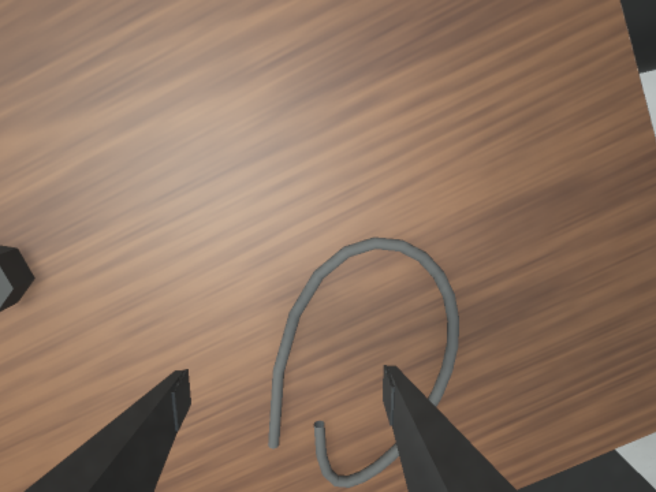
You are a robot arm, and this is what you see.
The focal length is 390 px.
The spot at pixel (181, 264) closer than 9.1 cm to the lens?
No
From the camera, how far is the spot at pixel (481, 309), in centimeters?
23.1
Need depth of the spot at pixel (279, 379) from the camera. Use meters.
0.228
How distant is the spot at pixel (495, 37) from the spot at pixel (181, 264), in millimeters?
202
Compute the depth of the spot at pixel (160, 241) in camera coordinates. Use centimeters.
21.2
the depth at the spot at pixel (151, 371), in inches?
9.0
